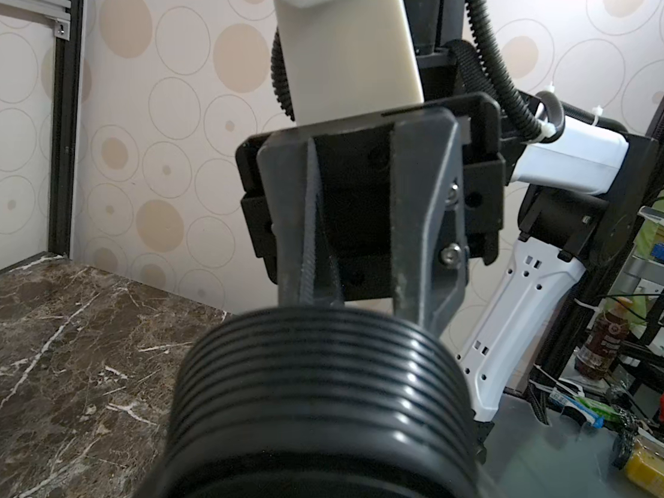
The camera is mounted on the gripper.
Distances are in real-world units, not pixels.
How long would a straight line from the spot at <423, 251> to the spot at <319, 352> be? Tell me briefly. Answer: About 4.9cm.
What is the distance between the camera and the spot at <423, 251>? Answer in a sentence. Answer: The camera is 10.4cm from the spot at <423, 251>.
How far does the spot at <319, 352> lie from the point of view of this shot? Answer in a sentence. Answer: I'd say 6.5cm.
What depth would a depth sensor at the camera report for the spot at <652, 356>? Answer in a sentence. Answer: Its depth is about 112.9cm.
The spot at <662, 474> — depth? Tell me briefly. Answer: 64.8cm.
